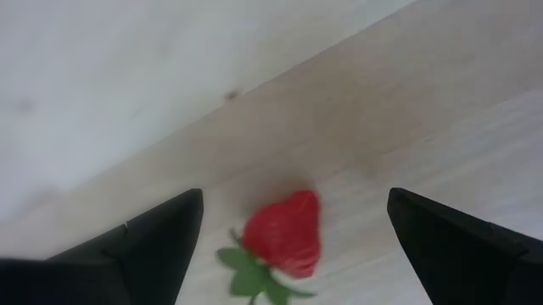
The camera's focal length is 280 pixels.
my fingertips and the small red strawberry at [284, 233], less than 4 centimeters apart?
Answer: Yes.
